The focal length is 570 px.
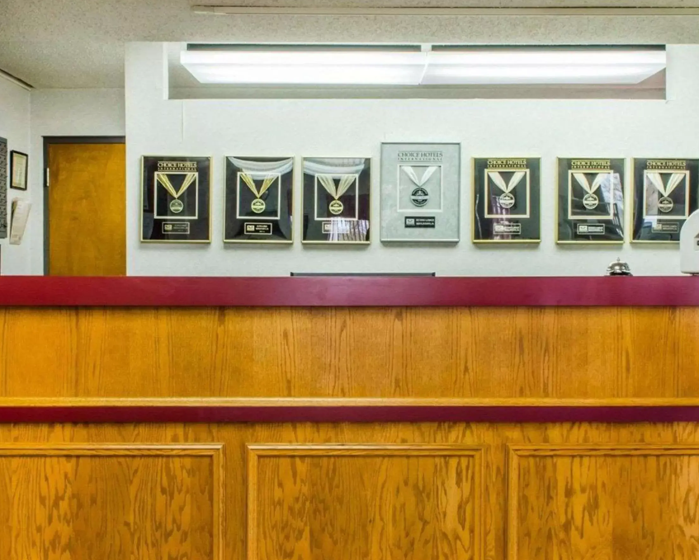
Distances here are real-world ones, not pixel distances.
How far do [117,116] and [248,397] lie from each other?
4.11m

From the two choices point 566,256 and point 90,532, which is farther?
point 566,256

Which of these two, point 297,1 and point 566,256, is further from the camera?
point 566,256

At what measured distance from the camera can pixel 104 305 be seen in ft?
6.27

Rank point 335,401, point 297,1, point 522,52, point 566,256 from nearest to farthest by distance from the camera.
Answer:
point 335,401 < point 297,1 < point 522,52 < point 566,256

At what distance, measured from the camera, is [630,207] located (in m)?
4.16

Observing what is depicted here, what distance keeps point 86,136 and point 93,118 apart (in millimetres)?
176

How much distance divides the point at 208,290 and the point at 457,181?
2731 mm

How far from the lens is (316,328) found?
193 cm

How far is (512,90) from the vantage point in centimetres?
478

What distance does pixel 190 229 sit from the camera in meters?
4.14

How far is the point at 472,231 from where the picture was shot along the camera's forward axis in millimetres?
4177

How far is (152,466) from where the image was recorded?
76.3 inches

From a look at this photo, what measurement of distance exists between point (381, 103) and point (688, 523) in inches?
128

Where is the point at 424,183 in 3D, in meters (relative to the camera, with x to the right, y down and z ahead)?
(0.55, -0.71, 4.19)

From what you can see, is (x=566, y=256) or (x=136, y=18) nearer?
(x=136, y=18)

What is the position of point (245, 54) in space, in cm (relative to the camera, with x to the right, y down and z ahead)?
(-66, -145, 366)

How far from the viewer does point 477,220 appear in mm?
4167

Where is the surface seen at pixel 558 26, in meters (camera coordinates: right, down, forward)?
(1.12, -1.36, 3.02)

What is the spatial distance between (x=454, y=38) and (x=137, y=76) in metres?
2.27

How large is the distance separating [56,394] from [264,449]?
2.34 ft

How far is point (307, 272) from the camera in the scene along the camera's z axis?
410cm

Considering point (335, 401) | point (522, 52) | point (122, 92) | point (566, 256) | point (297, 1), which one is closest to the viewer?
point (335, 401)
